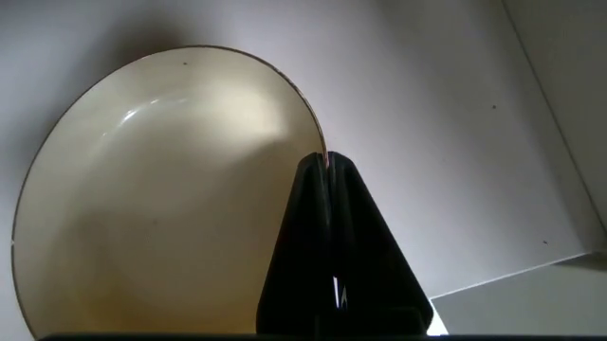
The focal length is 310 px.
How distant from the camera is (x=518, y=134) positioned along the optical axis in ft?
0.572

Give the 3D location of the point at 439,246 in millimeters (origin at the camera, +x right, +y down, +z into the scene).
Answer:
(77, 43, 173)

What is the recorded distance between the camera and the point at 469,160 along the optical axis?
17.4 centimetres

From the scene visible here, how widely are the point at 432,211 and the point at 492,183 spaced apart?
38 millimetres

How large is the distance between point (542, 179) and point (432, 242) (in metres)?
0.071

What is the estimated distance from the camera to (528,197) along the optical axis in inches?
6.79

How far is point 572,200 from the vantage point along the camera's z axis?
0.566 ft

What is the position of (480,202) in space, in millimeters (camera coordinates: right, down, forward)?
(99, 18, 173)

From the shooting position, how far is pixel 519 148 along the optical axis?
173mm

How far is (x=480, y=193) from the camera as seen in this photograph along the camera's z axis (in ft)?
0.566

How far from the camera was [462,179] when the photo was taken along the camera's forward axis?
173 millimetres

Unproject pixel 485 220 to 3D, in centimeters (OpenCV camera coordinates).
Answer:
(10.2, 2.8, 17.3)

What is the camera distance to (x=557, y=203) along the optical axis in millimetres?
173

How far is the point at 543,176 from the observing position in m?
0.172
